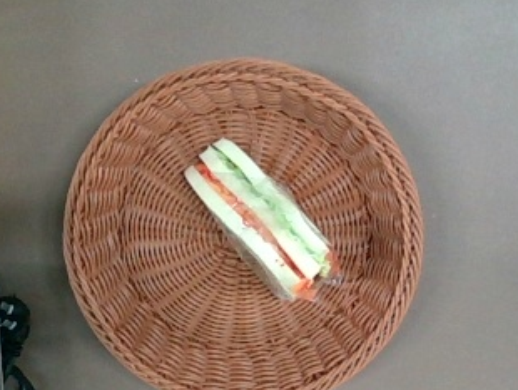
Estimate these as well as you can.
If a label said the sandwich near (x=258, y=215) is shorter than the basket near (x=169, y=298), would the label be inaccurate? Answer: No
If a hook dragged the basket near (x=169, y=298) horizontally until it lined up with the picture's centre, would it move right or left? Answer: Right
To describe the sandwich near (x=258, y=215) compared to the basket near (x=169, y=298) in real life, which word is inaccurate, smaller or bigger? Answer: Bigger
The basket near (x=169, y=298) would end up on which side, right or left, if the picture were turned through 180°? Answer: Right
